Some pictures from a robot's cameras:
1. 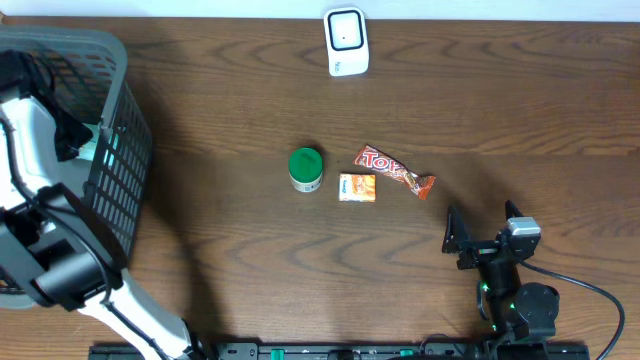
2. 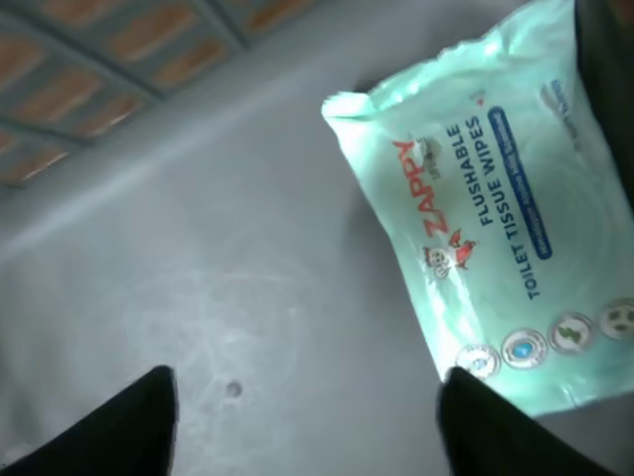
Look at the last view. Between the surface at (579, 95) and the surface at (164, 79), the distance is fourteen centimetres.
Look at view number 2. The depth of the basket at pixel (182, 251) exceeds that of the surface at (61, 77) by six centimetres.
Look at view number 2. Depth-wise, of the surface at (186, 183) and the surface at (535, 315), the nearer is the surface at (535, 315).
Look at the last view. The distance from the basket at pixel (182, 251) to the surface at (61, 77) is eight centimetres.
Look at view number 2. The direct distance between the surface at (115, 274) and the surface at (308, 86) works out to twelve centimetres.
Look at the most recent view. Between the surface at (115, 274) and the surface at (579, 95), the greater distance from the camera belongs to the surface at (115, 274).
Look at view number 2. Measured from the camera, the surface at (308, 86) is sixteen centimetres away.
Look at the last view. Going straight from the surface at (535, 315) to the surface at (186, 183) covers fourteen centimetres.
